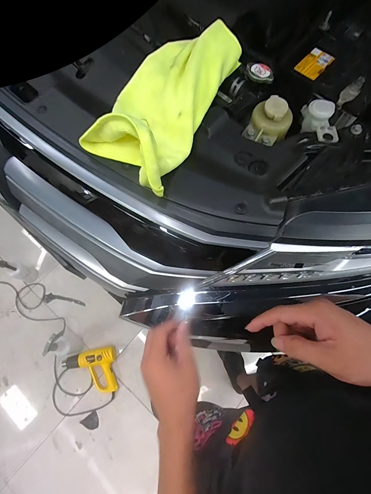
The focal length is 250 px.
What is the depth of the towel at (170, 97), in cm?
41.6
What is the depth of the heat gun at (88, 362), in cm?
120.6
